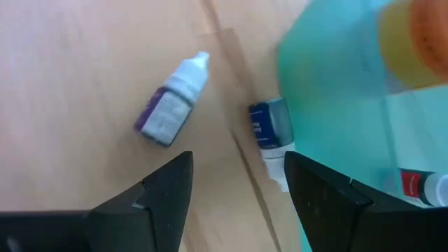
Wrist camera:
Prompt: Check whether the purple-labelled bottle at (x=169, y=99) lies right of the TCP. True or false?
Response: False

Prompt: Is the blue-labelled bottle at (x=269, y=136) right of the gripper or left of it?
Response: right

Prompt: Which vertical way does the arm shift, in its camera's picture, to aim straight at the blue-labelled bottle at (x=269, y=136)?
Response: up

